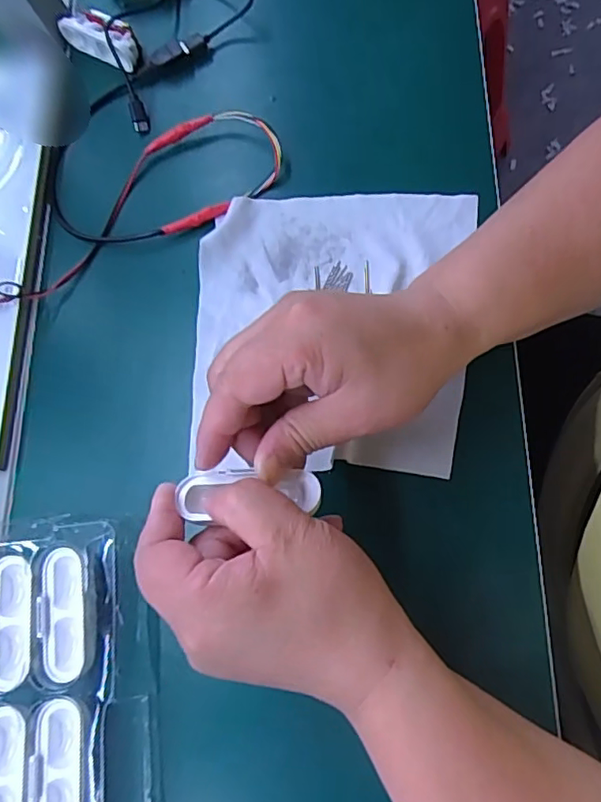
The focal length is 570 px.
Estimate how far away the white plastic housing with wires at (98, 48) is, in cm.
40.7
